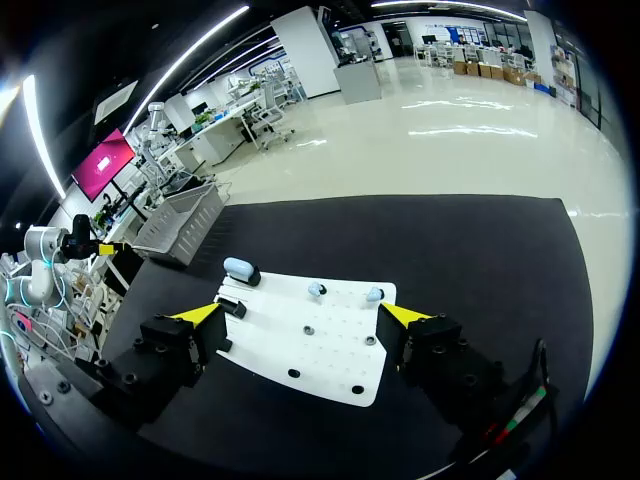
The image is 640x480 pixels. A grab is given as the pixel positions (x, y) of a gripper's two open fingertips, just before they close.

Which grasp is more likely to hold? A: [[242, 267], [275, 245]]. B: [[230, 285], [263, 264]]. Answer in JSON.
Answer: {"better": "B", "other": "finger_hits_object"}

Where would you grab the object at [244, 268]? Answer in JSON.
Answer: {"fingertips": [[237, 287], [251, 262]]}

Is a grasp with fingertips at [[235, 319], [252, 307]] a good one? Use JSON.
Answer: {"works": true}

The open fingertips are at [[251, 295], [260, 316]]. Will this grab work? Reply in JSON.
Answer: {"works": false, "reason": "slips"}

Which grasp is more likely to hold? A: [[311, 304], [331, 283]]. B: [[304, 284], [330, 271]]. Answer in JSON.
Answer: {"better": "A", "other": "misses"}

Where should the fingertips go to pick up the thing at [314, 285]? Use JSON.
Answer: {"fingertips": [[315, 304], [322, 280]]}

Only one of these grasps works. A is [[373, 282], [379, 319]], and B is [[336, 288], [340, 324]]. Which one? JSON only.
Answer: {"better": "A", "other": "misses"}

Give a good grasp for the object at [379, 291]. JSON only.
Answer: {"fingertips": [[370, 284], [383, 317]]}

